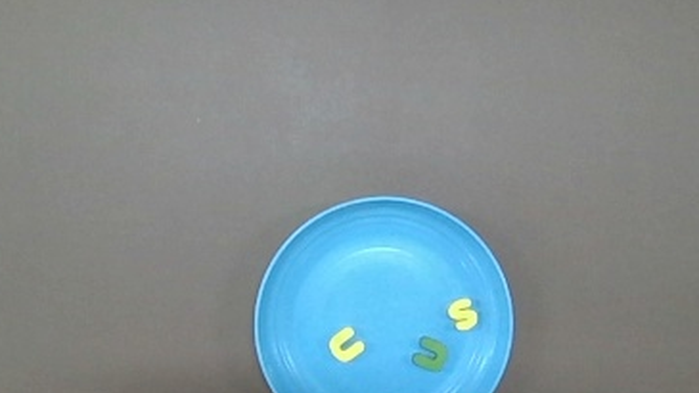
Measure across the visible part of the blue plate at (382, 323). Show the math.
Real size ≈ 19.6 cm
Opposite edges: (255, 324), (512, 324)
Size in the image = 512 − 255 = 257 px
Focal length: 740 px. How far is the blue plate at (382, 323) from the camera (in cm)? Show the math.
Distance from the camera = focal length × real size ÷ size in the image = 740 × 19.6 ÷ 257 = 56.4 cm
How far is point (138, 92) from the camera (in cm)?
57.6
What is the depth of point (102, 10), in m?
0.571
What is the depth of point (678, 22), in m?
0.570
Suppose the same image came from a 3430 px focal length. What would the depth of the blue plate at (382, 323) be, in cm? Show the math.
Distance from the camera = focal length × real size ÷ size in the image = 3430 × 19.6 ÷ 257 = 261.6 cm
